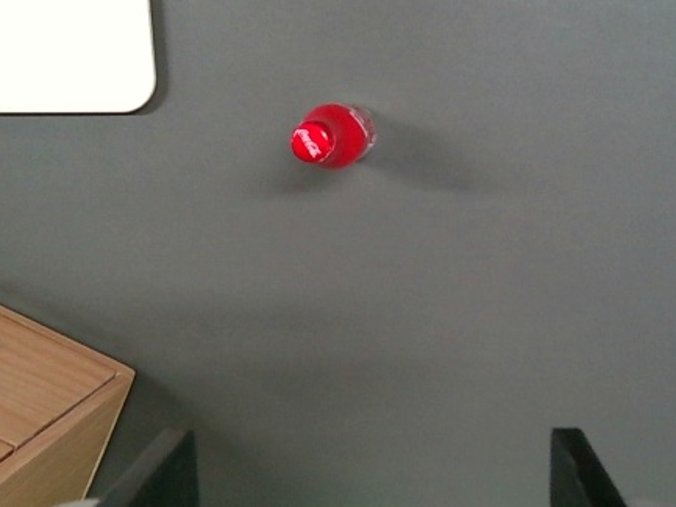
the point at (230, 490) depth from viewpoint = 70.5 centimetres
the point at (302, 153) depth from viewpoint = 42.1 centimetres
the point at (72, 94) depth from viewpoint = 62.0 centimetres
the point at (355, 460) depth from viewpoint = 67.2 centimetres
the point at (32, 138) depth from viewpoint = 63.8 centimetres
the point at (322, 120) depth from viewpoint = 43.2 centimetres
